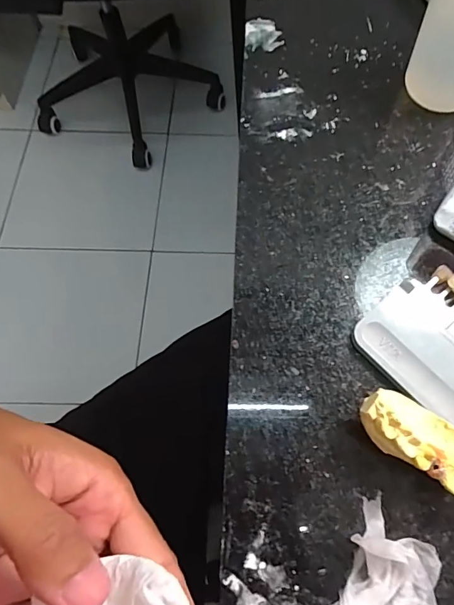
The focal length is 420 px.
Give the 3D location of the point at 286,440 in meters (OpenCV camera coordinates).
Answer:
(0.028, 0.063, 0.188)

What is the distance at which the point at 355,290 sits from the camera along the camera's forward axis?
213mm

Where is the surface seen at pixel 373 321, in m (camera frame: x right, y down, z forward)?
(0.073, 0.010, 0.200)

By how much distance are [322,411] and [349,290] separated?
0.212ft

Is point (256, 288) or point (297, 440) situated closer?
point (297, 440)

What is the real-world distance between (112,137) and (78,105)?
121mm

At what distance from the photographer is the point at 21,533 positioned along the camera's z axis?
0.13m

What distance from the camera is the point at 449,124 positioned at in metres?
0.26

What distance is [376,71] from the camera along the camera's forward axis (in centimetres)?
27.9

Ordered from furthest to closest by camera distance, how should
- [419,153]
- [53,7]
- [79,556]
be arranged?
[53,7] > [419,153] > [79,556]

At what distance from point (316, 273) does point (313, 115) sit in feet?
0.37

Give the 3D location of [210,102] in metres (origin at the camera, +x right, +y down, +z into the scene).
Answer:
(-0.041, -0.590, 1.290)

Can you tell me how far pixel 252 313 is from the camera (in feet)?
0.70

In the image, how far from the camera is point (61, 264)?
1.20 m

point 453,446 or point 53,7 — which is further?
point 53,7

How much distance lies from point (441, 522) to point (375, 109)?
0.24 meters

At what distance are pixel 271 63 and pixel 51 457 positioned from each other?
0.27 metres

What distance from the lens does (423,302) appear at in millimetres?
204

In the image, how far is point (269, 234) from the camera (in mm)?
233

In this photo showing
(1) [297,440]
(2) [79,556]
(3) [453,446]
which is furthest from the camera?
(1) [297,440]

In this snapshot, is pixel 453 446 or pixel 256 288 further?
pixel 256 288

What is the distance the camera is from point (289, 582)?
0.16 meters

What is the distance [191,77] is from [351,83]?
1.12 meters
